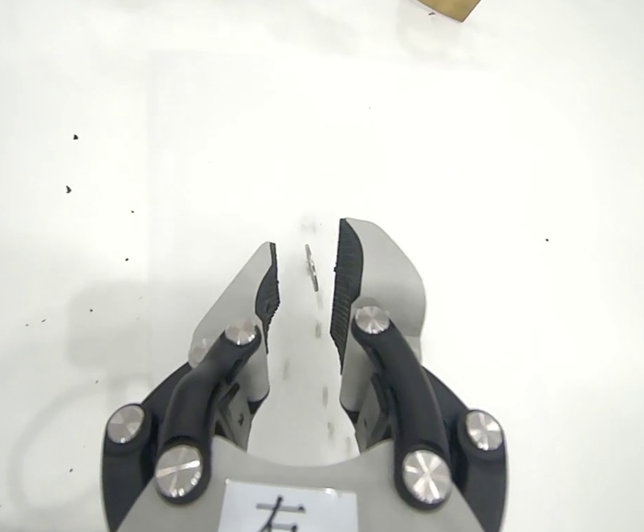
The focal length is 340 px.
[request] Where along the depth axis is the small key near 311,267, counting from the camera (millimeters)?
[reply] roughly 157 mm
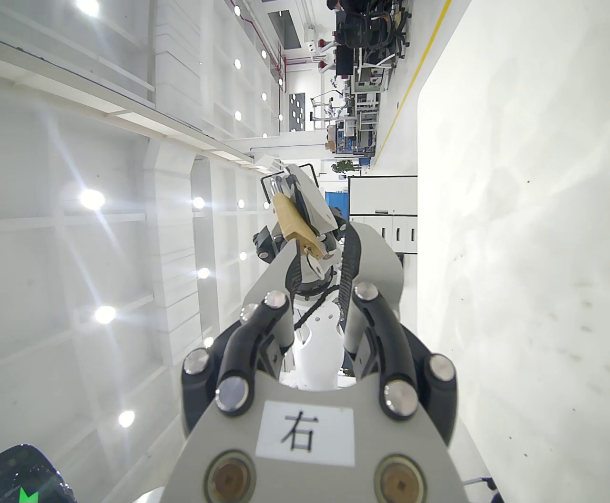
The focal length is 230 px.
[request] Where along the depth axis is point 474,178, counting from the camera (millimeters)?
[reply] roughly 300 mm
